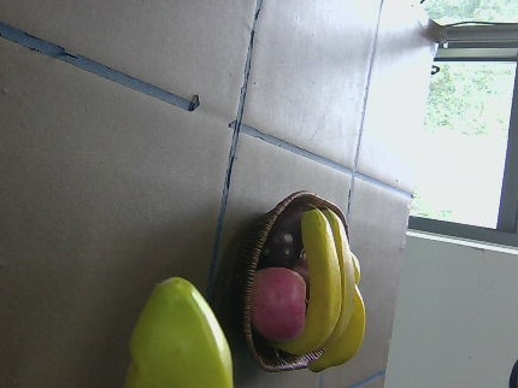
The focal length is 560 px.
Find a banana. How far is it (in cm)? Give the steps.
Location: (324, 307)
Opposite edges: (303, 353), (329, 225)
Apparent size = √((329 − 303)² + (353 − 225)²) = 131 px
Real size ≈ 15.5 cm
Depth = focal length × real size / apparent size = 560 × 15.5 / 131 = 66.3 cm
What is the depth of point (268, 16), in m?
0.680
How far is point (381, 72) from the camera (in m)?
1.030
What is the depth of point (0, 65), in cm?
39.2
